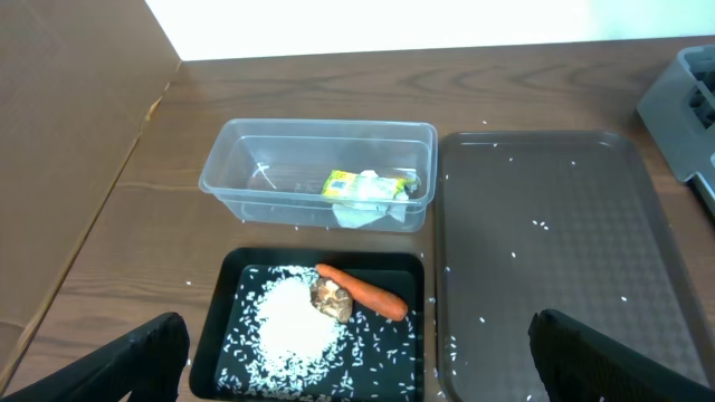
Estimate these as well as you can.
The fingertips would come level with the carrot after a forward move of 28.8 cm.
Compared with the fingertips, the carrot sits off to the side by 1.1 cm to the right.
